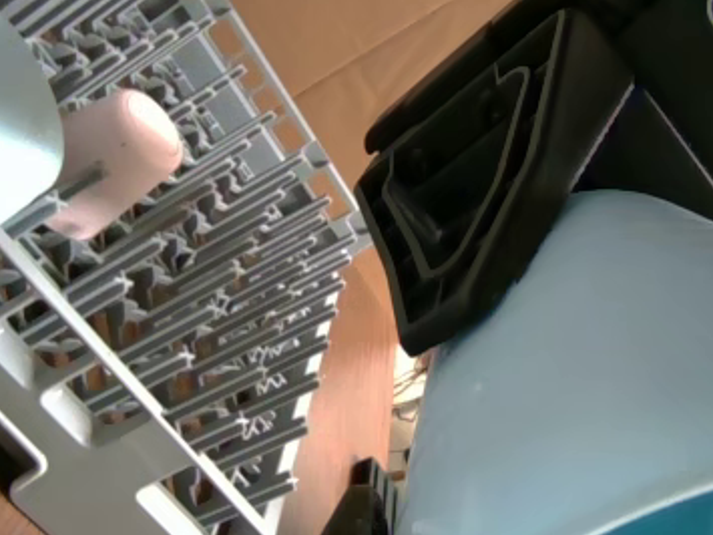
Tell me the distance from the camera to the spot at (5, 499). approx. 341 mm
How far is the spot at (139, 45) from me, looking through this camera? approx. 557 mm
Report the depth value at the spot at (434, 272). approx. 109 mm
Is the spot at (342, 83) or is the spot at (157, 527) the farther one from the camera? the spot at (342, 83)
Depth reading at the spot at (284, 41)? approx. 857 mm
For this image, determine the depth of the spot at (83, 192). approx. 404 mm
